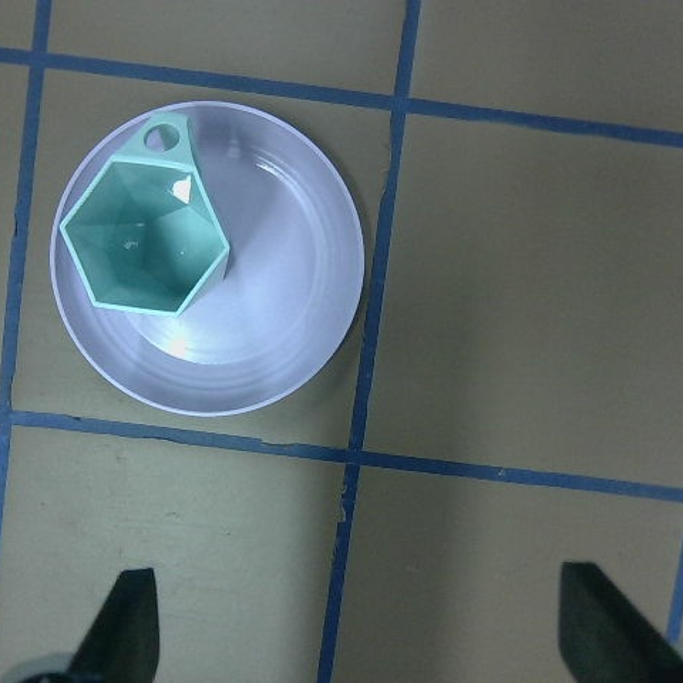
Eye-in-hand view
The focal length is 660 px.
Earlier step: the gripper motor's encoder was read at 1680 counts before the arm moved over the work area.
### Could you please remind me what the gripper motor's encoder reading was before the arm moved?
1680 counts

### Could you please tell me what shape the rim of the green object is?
Hexagonal (six-sided)

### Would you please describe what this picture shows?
A green six-sided cup sits on a round pale lavender plate, on a greyish-tan surface marked with a grid of blue lines, with dark gripper fingers at the bottom edge.

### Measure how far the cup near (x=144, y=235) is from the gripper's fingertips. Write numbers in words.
thirty-three centimetres

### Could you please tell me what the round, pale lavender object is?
It is a plate.

